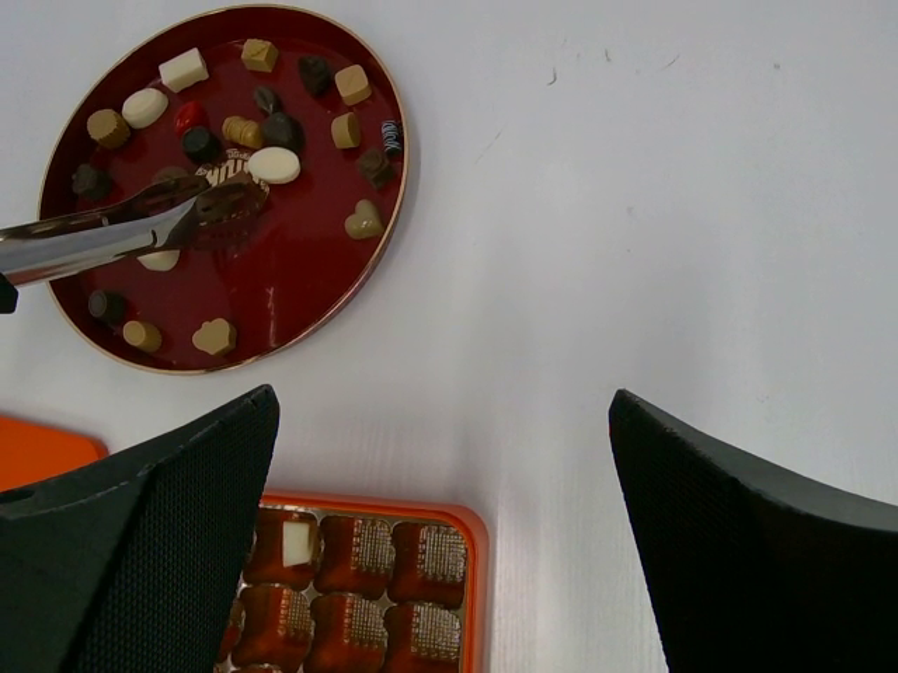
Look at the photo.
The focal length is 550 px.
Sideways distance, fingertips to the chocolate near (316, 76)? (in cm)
10.3cm left
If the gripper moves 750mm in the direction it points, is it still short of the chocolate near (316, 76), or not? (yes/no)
no
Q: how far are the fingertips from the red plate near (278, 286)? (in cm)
28.3cm
